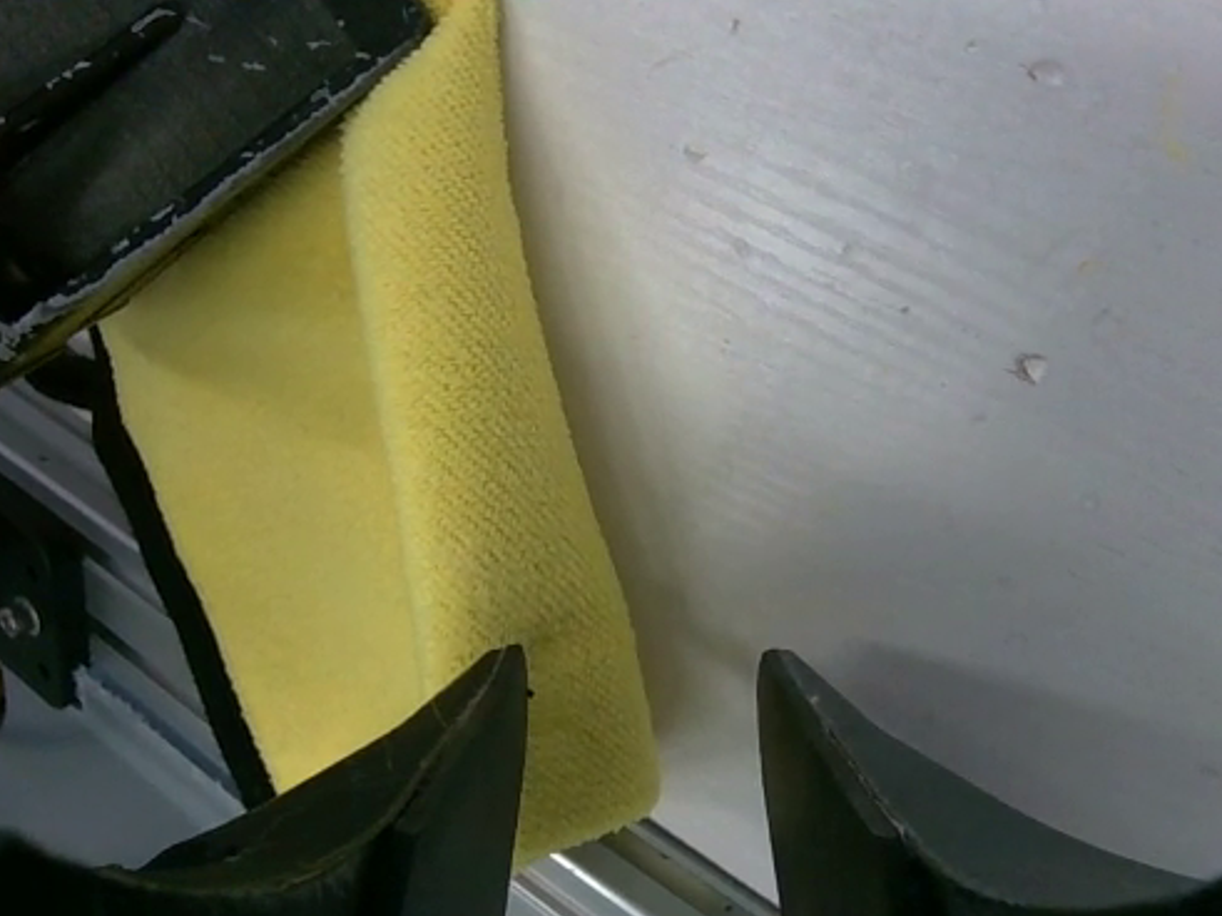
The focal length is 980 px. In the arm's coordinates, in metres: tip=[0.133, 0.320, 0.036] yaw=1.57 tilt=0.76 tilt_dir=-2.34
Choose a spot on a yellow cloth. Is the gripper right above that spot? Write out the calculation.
Yellow cloth: at (344, 414)
Where the gripper would land: (732, 608)
Offset right in the picture ~ -0.073 m
Offset up in the picture ~ 0.029 m
Picture right, in the arm's axes = (cos(yaw), sin(yaw)) = (cos(1.57), sin(1.57)) = (0.001, 1.000)
Picture up, in the arm's axes = (-sin(yaw), cos(yaw)) = (-1.000, 0.001)
Move = offset right * picture right + offset up * picture up = -0.073 * (0.001, 1.000) + 0.029 * (-1.000, 0.001) = (-0.029, -0.073) m
New position = tip + move = (0.133, 0.320) + (-0.029, -0.073) = (0.104, 0.247) m
Distance to move = sqrt((-0.029)**2 + (-0.073)**2) = 0.079 m
Lined up (within 0.02 m)? 0.079 >= 0.02, so no
